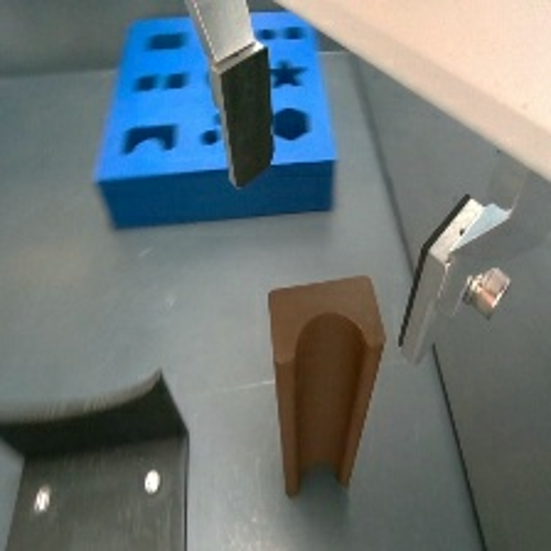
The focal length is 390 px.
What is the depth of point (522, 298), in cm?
28.0
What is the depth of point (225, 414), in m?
0.308
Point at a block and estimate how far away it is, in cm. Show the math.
Position in the image: (325, 338)
Edges: (276, 391), (371, 382)
Size in pixels = √((371 − 276)² + (391 − 382)²) = 95 px
Physical size ≈ 4.5 cm
Distance from the camera = focal length × physical size ÷ size in pixels = 390 × 4.5 ÷ 95 = 18.5 cm
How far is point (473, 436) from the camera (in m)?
0.284
